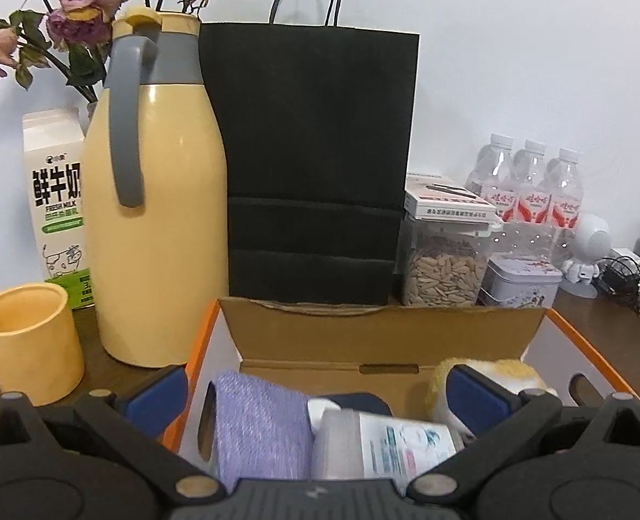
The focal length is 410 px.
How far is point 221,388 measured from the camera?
8.80 inches

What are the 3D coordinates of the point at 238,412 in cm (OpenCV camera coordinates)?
(-4.6, 8.7, 21.7)

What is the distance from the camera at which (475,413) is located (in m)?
0.116

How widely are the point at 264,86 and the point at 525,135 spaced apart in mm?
396

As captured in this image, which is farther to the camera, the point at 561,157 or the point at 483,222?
the point at 561,157

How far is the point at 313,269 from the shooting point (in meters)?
0.474

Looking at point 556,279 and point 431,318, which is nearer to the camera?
point 431,318

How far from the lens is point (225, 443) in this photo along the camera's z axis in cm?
20.2

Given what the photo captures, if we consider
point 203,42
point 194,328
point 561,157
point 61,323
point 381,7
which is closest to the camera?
point 61,323

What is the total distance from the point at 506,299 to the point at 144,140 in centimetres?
44.7

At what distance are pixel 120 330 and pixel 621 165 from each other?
0.788 m

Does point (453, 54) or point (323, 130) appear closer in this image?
point (323, 130)

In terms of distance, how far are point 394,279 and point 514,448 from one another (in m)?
0.449

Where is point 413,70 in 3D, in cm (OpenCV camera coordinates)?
(10.0, -20.1, 39.1)

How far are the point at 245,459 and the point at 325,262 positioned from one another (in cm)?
29.7

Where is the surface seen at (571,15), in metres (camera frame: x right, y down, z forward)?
(0.399, -0.390, 0.466)

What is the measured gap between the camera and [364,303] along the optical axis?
0.488 metres

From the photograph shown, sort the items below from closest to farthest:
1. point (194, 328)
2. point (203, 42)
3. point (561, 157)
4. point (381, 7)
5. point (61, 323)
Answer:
point (61, 323)
point (194, 328)
point (203, 42)
point (381, 7)
point (561, 157)

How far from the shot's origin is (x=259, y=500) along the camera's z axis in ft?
0.183

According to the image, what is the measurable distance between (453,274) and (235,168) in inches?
11.13

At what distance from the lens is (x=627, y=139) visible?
54.5 centimetres

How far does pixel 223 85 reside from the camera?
1.329ft

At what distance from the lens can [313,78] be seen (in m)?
0.405
